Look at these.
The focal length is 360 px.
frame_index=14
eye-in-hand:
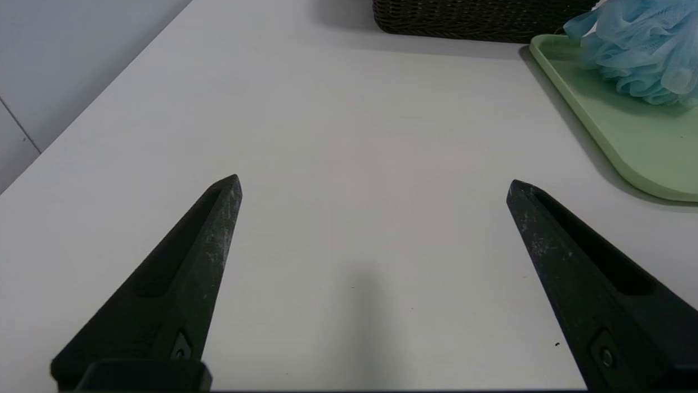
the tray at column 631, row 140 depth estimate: 30.5 centimetres.
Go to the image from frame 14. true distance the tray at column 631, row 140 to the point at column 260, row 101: 32.1 centimetres.
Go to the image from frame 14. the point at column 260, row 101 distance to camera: 32.0 centimetres.
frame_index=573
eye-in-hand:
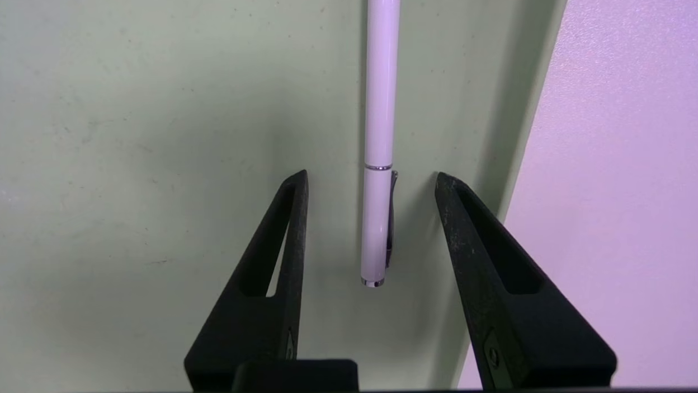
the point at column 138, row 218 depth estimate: 12.7 centimetres.
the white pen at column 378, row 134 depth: 10.9 centimetres.
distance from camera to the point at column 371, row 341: 15.2 centimetres.
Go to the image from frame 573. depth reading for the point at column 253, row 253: 9.7 centimetres.
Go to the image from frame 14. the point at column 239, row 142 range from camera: 27.8 centimetres.
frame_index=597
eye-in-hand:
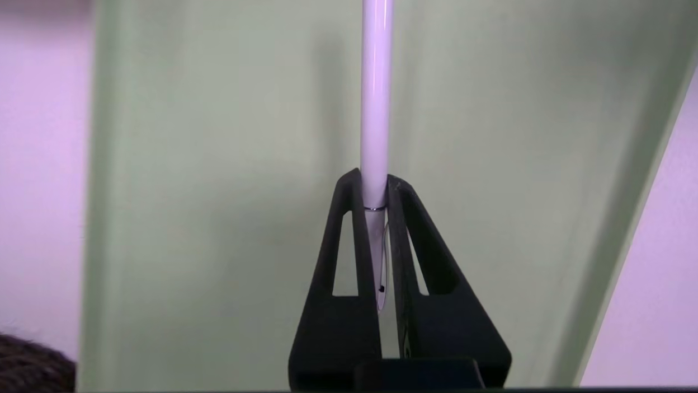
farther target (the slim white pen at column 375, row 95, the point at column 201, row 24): The point at column 201, row 24.
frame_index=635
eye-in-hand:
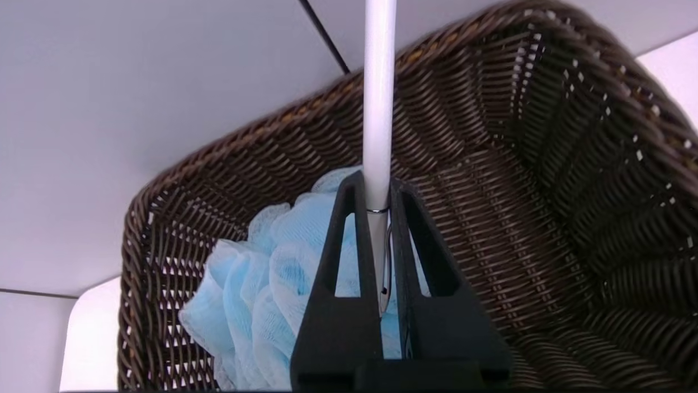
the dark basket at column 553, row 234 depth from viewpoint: 23.0 centimetres.
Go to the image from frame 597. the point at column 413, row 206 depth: 11.5 centimetres.
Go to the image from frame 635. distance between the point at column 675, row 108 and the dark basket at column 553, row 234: 10.5 centimetres.
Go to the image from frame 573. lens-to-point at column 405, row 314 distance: 14.5 centimetres.
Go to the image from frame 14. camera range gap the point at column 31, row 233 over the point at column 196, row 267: 12.5 centimetres.
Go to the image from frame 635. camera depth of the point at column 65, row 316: 39.6 centimetres.
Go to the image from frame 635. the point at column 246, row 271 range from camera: 16.2 centimetres.
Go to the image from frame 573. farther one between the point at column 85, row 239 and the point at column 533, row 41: The point at column 85, row 239.
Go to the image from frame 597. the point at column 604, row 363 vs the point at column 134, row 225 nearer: The point at column 604, row 363.
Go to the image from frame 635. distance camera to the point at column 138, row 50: 17.3 centimetres.
